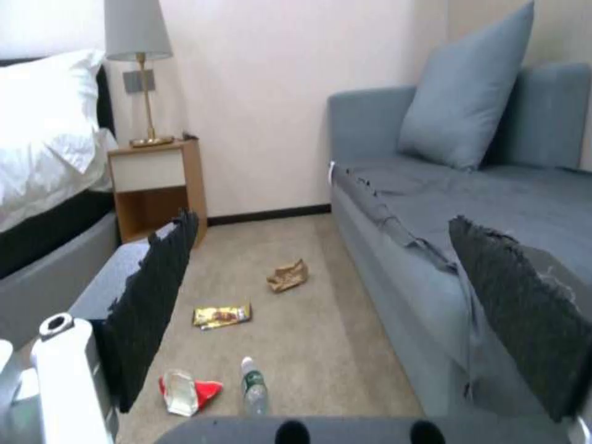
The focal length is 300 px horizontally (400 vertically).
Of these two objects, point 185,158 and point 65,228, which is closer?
point 65,228

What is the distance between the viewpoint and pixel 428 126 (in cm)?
136.3

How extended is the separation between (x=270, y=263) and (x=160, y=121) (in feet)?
3.389

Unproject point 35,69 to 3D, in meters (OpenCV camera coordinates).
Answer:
(-1.369, -0.605, 1.559)

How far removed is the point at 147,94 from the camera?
1644 mm

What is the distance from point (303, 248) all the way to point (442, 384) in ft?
3.317

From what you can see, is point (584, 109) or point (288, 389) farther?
point (584, 109)

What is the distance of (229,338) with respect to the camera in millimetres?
987

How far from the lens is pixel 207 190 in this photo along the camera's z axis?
193.7 cm

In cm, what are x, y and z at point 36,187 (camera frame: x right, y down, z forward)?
(-95.6, -9.8, 108.9)

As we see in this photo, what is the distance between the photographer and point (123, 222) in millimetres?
1618

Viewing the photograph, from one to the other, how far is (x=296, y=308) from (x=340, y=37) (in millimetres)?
1316

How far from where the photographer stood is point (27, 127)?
1.139 meters

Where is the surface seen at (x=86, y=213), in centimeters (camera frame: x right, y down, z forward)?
(-98.4, -3.6, 139.2)

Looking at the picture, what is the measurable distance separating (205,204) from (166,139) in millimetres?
403

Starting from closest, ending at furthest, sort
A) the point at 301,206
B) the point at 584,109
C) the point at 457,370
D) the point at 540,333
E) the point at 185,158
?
the point at 540,333, the point at 457,370, the point at 584,109, the point at 185,158, the point at 301,206

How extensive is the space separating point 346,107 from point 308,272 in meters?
0.830

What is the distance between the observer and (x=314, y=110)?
1878mm

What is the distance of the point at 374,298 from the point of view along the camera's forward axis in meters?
1.011

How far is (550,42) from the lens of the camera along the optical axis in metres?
1.181

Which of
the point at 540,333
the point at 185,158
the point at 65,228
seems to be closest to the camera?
the point at 540,333

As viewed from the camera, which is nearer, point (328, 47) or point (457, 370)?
point (457, 370)

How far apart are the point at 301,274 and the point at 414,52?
1.320 metres
